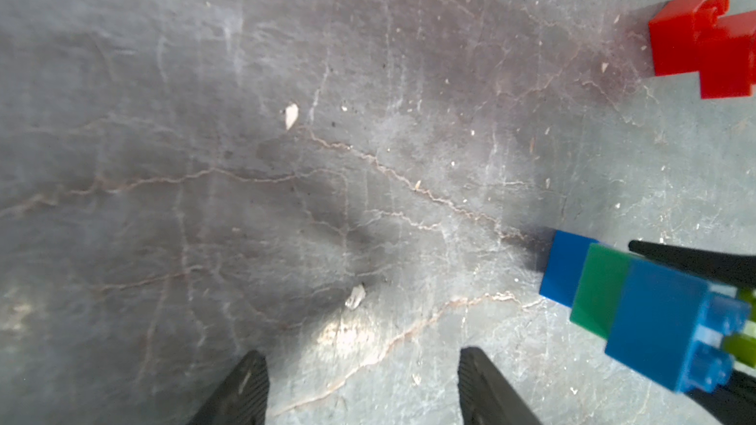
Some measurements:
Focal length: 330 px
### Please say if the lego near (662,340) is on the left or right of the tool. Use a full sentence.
From the hand's current position, the lego near (662,340) is to the right.

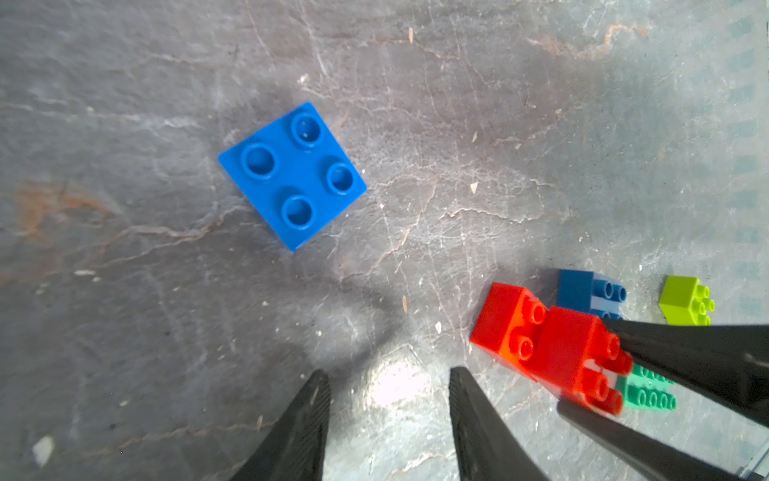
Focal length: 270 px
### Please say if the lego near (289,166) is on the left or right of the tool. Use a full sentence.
From the hand's current position, the lego near (289,166) is to the left.

